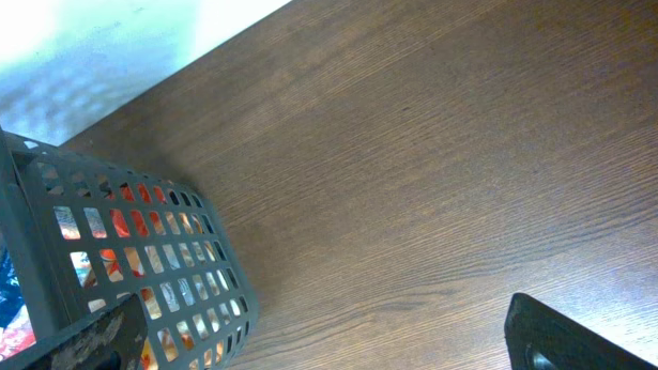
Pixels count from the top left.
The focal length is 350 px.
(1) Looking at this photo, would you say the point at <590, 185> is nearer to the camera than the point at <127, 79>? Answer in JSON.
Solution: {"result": true}
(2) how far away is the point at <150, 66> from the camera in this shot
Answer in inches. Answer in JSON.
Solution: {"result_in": 18.7}
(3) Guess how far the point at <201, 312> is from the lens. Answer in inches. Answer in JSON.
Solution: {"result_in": 12.9}
